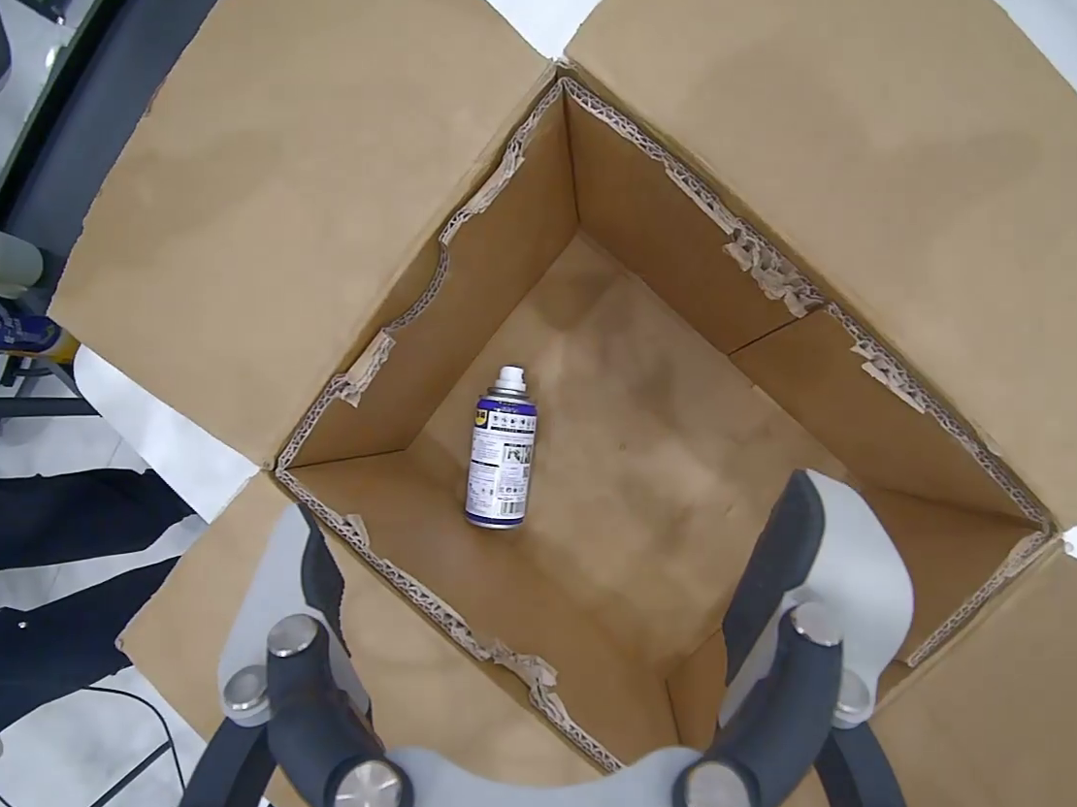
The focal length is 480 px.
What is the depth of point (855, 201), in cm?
18.5
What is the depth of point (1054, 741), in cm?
16.5
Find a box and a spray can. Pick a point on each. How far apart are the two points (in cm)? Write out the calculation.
Box: at (503, 292), depth: about 31.8 cm
Spray can: at (498, 449), depth: about 32.8 cm
Offset across the image: about 10.7 cm
Depth offset = 32.8 - 31.8 = 1.0 cm
Total distance = sqrt(offset across the image^2 + depth offset^2) = sqrt(10.7^2 + 1.0^2) = 10.7 cm
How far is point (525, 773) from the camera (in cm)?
23.0
